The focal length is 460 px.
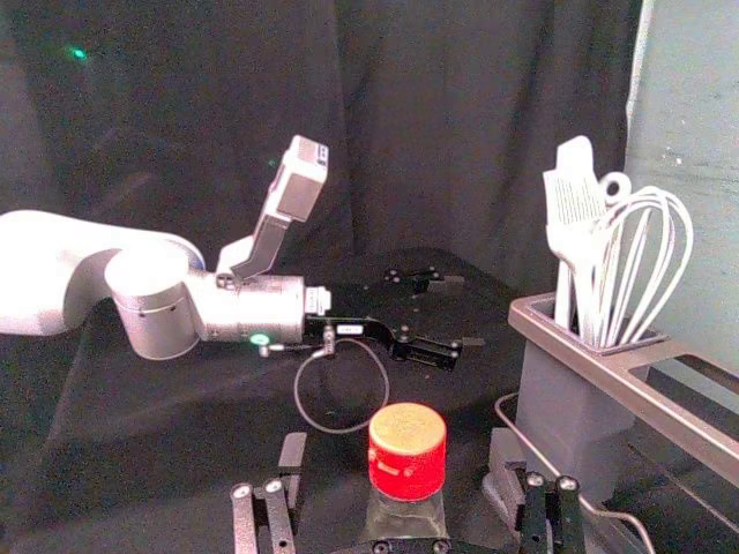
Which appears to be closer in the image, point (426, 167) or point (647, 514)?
point (647, 514)

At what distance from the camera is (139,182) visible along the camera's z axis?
71.2cm

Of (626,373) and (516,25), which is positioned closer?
(626,373)

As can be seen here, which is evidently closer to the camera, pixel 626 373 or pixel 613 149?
pixel 626 373

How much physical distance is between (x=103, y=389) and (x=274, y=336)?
0.24 meters

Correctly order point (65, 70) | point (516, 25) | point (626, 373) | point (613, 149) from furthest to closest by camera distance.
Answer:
1. point (613, 149)
2. point (516, 25)
3. point (65, 70)
4. point (626, 373)

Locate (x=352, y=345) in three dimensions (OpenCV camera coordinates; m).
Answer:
(-0.019, 0.081, 0.542)

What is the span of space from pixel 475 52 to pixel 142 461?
0.74 m

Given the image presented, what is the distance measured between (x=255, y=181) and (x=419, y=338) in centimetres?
49.1

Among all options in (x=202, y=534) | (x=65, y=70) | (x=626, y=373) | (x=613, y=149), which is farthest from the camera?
(x=613, y=149)

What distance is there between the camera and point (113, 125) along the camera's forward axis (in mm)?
669

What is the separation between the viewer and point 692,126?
0.70 m

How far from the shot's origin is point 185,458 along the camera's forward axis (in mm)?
382

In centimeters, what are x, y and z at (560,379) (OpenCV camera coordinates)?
(11.4, 6.0, 26.9)

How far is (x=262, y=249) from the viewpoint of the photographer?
0.33 meters

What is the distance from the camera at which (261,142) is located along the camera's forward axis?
730mm

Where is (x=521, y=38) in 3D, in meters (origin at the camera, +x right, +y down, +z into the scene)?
(0.251, -0.395, 0.744)

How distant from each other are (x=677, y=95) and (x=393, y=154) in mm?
461

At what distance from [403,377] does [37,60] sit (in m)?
0.65

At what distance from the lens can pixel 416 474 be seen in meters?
0.16

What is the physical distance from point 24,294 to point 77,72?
17.99 inches

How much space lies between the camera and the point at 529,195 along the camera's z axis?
85.8 centimetres

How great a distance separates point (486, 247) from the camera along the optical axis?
0.90 meters
